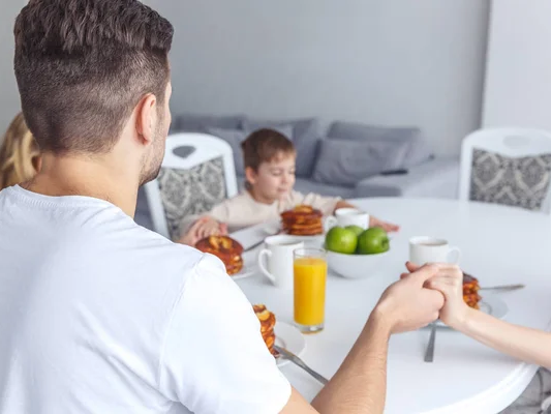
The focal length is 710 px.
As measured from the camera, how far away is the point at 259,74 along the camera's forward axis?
5.27 meters

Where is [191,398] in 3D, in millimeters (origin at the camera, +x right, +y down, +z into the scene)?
(-88, 202, 745)

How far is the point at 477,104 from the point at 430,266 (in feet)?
10.9

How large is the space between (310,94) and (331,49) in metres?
0.36

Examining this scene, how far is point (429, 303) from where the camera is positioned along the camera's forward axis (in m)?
1.22

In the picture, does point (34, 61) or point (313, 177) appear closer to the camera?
point (34, 61)

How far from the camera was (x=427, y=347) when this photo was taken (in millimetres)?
1236

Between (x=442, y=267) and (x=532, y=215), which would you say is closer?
(x=442, y=267)

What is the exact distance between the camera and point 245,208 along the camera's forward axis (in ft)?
8.18

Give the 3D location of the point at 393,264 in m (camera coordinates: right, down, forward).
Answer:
(0.29, 0.14, 1.76)

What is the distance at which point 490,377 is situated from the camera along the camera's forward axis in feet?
3.75

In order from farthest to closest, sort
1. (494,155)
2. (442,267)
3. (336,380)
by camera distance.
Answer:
(494,155), (442,267), (336,380)

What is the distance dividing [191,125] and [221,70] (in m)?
0.50

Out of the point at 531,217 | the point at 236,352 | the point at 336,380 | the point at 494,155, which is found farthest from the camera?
the point at 494,155

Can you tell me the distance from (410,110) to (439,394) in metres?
3.71

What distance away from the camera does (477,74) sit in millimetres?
4337

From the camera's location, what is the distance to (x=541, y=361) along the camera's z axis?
1.20m

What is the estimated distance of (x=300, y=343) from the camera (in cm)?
124

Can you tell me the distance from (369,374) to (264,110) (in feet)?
14.5

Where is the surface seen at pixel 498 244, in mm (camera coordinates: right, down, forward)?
(622, 105, 1973)

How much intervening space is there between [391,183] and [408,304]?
267 cm

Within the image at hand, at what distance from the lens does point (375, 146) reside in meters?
4.34

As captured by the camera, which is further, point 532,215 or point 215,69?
point 215,69
